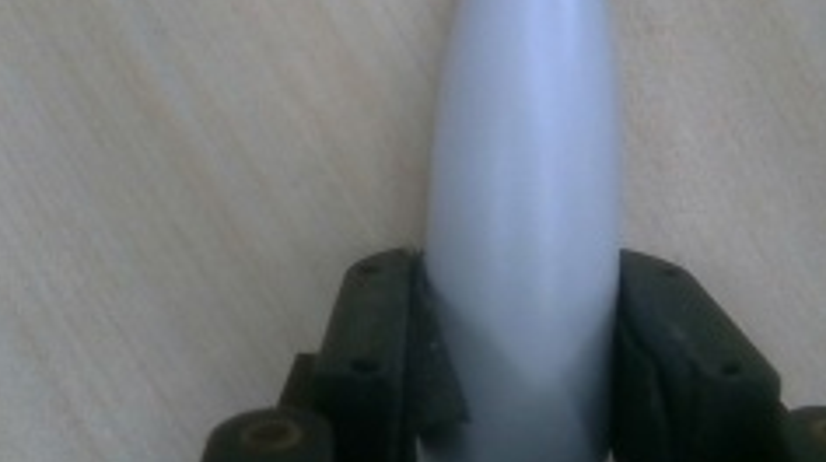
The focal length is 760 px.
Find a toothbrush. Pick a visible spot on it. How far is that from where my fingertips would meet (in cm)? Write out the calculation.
Where the fingertips would meet: at (499, 303), depth ≈ 11.2 cm
Toothbrush: at (519, 229), depth ≈ 8.0 cm
Forward = object depth - fingertip depth = 8.0 - 11.2 = -3.2 cm
Right of the fingertips ≈ 0.0 cm
Down from the fingertips ≈ -1.0 cm
Total distance = sqrt(forward^2 + right^2 + down^2) = sqrt((-3.2)^2 + 0.0^2 + (-1.0)^2) = 3.4 cm
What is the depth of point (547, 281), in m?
0.08
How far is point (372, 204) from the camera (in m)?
0.11
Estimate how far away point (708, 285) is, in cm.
11.5
